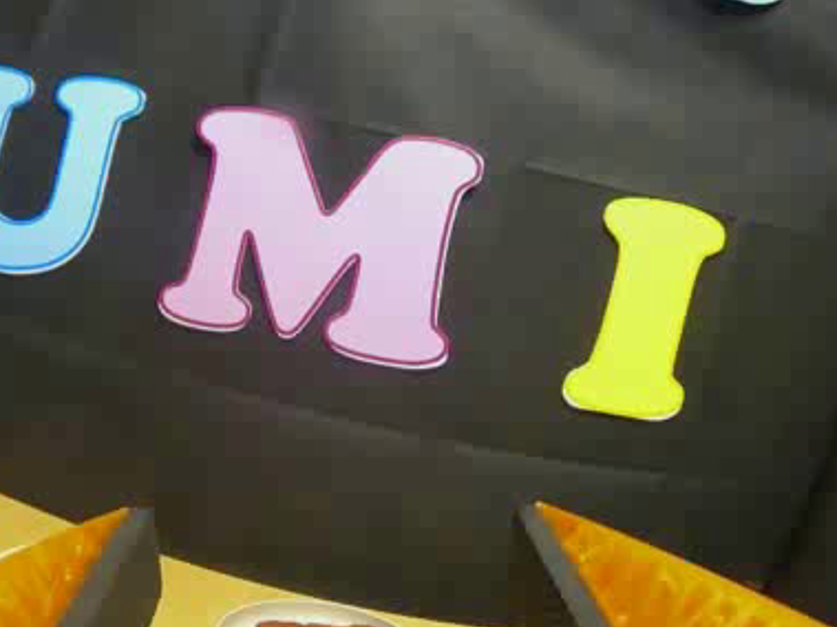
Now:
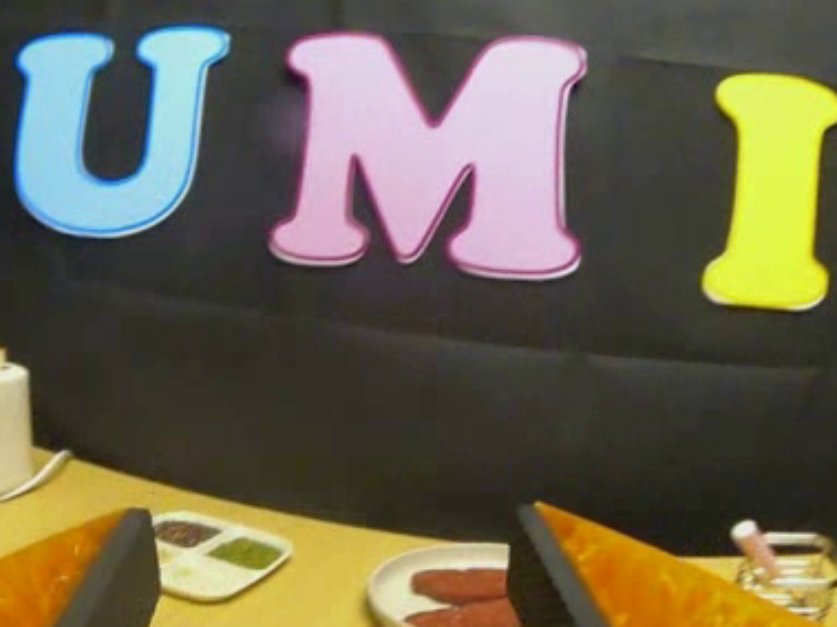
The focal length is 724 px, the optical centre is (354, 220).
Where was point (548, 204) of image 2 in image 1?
[425, 301]
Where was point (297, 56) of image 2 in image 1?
[207, 125]
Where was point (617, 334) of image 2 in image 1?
[476, 425]
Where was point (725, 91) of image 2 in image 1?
[614, 211]
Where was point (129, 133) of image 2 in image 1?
[38, 176]
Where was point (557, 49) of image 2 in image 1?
[456, 153]
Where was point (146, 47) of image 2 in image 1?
[66, 92]
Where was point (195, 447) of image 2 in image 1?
[70, 481]
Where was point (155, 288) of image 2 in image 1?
[48, 327]
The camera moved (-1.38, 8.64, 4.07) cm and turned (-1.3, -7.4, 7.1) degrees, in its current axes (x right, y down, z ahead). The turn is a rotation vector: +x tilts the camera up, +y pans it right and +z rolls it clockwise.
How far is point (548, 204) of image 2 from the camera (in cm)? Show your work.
Same point in image 1: (425, 301)
Lens distortion: too large to triangulate
Estimated depth ≈ 75.3 cm
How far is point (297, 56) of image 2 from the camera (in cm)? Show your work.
Same point in image 1: (207, 125)
Lens distortion: too large to triangulate
Estimated depth ≈ 84.2 cm
